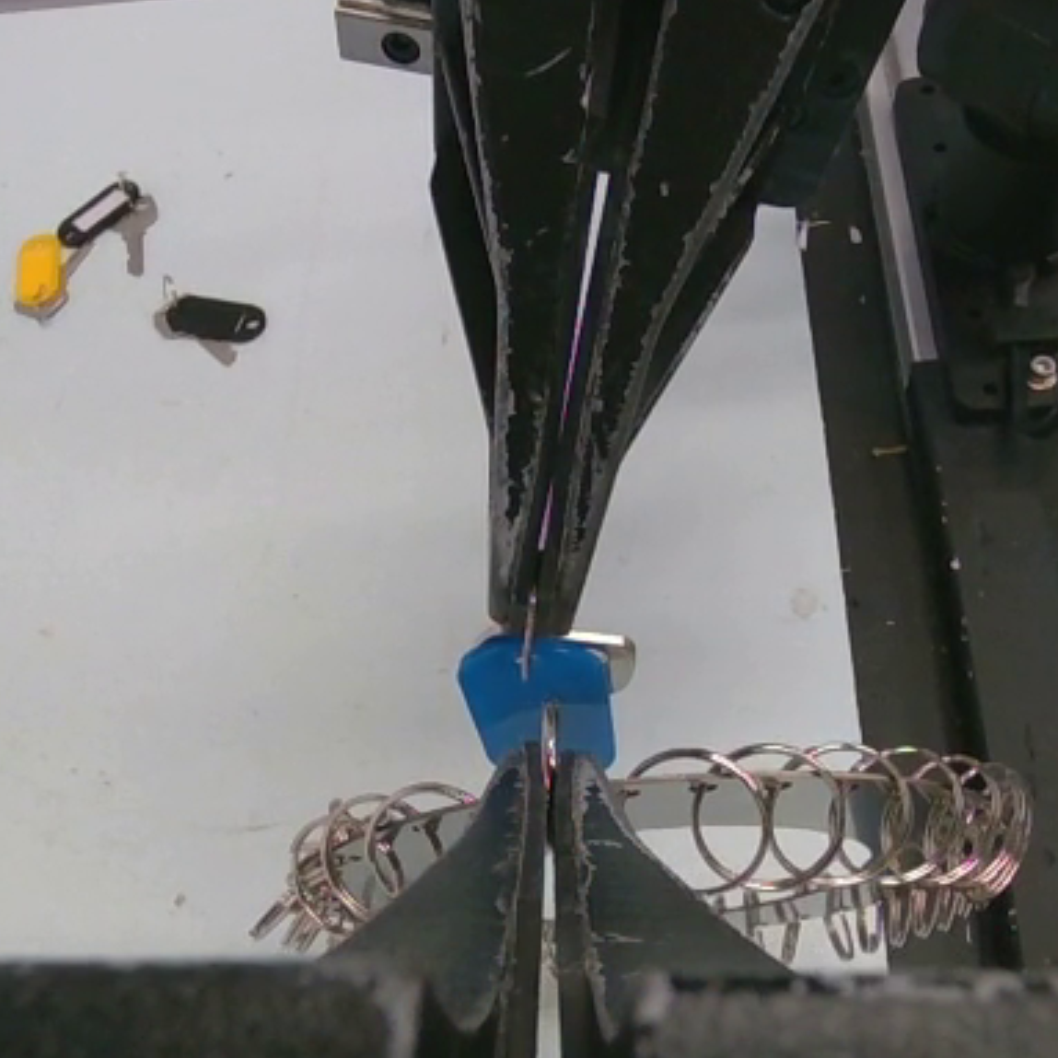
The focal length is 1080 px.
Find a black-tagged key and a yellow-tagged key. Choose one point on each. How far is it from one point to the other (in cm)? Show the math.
Black-tagged key: at (120, 197), depth ~ 54.3 cm
Yellow-tagged key: at (40, 291), depth ~ 52.0 cm
Gap in the image plane ~ 6.3 cm
Depth gap = 54.3 - 52.0 = 2.3 cm
Straight-line distance = sqrt(gap in the image plane**2 + depth gap**2) = sqrt(6.3**2 + 2.3**2) = 6.7 cm
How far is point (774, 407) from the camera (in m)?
0.453
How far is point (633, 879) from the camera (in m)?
0.098
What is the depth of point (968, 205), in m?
0.444
